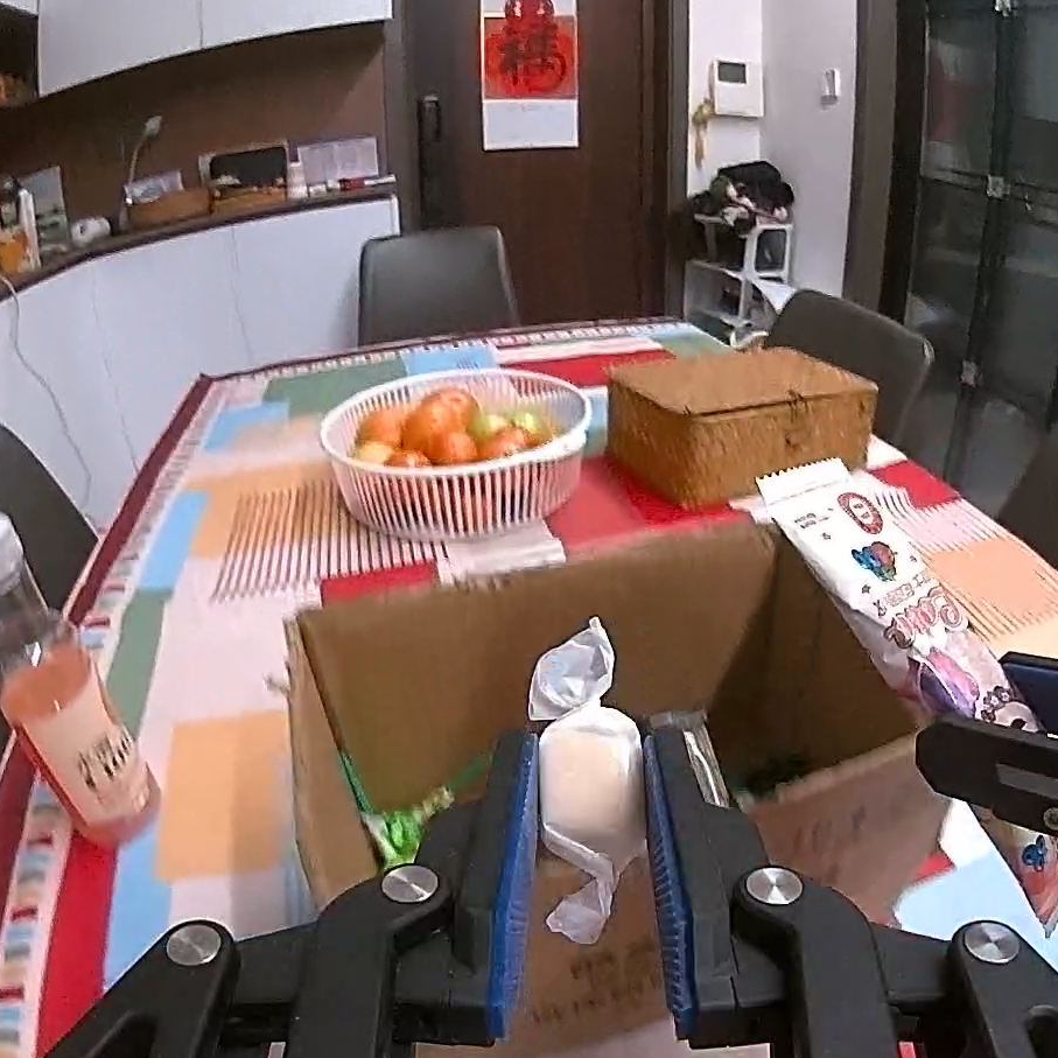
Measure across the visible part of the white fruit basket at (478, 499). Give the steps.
True size ≈ 21.9 cm
Opposite edges: (331, 463), (584, 445)
Size in the image = sqrt((584 - 331)^2 + (463 - 445)^2) = 254 px
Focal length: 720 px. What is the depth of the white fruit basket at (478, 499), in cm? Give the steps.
Depth = focal length * true size / size in the image = 720 * 21.9 / 254 = 62.1 cm
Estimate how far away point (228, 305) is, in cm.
171.4
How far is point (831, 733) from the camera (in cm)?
33.2
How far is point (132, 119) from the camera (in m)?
1.513
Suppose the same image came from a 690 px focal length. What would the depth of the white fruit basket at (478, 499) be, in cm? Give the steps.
Depth = focal length * true size / size in the image = 690 * 21.9 / 254 = 59.5 cm
